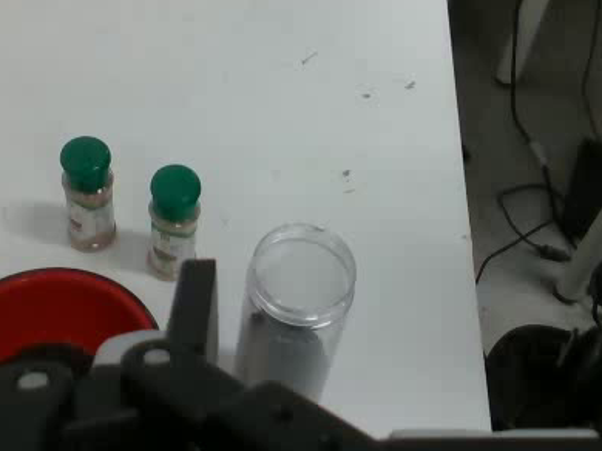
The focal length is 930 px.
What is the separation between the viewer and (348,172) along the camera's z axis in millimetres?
823

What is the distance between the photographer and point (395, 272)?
2.515 feet

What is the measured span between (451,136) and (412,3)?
0.183 metres

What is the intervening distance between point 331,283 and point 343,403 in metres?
0.179

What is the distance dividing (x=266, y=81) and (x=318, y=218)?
0.539 feet

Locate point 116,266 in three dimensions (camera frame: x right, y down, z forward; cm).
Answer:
(-14.6, 3.3, 73.9)

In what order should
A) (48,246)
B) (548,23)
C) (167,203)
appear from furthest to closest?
(548,23)
(48,246)
(167,203)

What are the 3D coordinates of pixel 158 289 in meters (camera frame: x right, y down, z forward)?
(-0.112, 0.050, 0.731)

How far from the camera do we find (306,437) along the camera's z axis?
0.111 m

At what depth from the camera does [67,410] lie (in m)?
0.127

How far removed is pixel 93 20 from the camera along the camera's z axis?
2.939ft

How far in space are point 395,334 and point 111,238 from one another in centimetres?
23.8

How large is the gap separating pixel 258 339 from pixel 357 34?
453 mm

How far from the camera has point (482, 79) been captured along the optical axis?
169.5 centimetres

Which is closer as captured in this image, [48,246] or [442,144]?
[48,246]

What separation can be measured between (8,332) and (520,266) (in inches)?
37.91

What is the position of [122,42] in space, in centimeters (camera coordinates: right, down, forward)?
(-17.1, -17.6, 88.4)

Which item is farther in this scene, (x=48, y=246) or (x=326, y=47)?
(x=326, y=47)

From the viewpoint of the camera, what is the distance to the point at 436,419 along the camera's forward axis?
69.5 centimetres

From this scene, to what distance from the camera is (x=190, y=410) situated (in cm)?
12.5

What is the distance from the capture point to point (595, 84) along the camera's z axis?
5.660 feet

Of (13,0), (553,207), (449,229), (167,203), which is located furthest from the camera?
(553,207)

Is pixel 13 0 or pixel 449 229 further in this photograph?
pixel 13 0
